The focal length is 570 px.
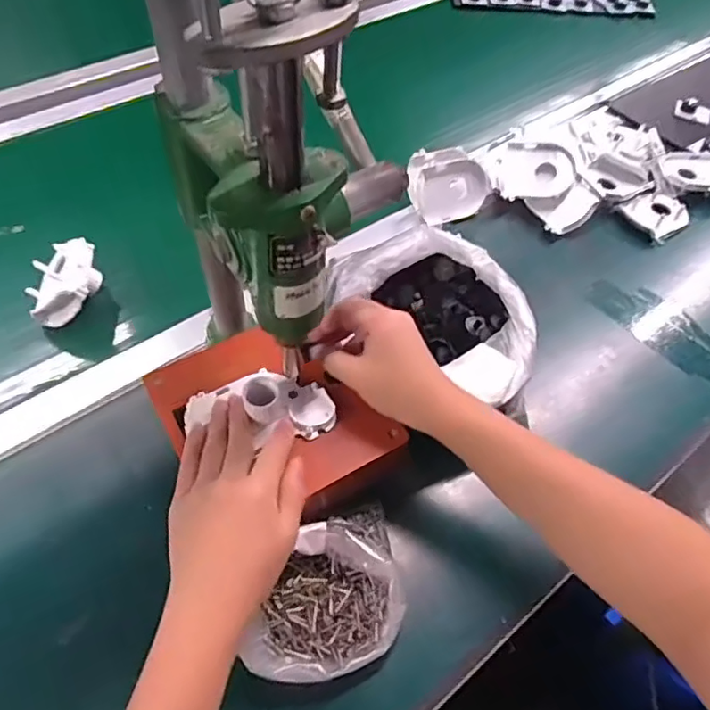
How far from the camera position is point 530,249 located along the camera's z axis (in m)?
0.653

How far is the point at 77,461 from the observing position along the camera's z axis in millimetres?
451

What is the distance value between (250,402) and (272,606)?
0.469 feet

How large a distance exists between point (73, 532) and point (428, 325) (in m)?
0.336

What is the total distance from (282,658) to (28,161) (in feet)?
1.906

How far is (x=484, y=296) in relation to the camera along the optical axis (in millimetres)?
528

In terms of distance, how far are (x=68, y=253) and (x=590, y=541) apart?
50.8cm

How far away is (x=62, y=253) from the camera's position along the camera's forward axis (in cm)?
54.5

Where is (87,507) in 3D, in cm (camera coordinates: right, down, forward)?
(-20.8, 11.9, 44.2)

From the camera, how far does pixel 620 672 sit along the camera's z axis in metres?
0.497

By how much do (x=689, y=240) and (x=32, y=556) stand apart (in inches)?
28.38

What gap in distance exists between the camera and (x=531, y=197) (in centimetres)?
65.4

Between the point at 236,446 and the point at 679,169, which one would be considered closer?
the point at 236,446

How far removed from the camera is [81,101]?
0.751m

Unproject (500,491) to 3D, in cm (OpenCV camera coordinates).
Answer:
(10.0, 9.4, 39.9)

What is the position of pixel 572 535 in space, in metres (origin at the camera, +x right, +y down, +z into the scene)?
(0.142, 0.118, 0.379)

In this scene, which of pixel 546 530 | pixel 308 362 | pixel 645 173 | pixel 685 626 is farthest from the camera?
pixel 645 173

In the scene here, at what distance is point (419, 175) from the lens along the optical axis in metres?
0.640

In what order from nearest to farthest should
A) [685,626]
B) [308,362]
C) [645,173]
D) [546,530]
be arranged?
[685,626]
[546,530]
[308,362]
[645,173]

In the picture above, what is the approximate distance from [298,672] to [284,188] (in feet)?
0.976

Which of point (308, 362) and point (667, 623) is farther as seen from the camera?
point (308, 362)

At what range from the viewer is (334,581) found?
411 mm

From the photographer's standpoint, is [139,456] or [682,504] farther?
[682,504]
